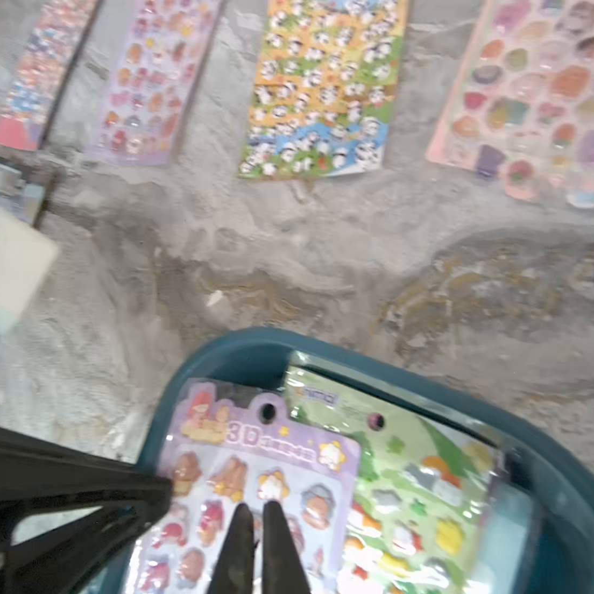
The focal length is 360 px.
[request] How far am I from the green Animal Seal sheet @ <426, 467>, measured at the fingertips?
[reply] That's about 7.3 centimetres.
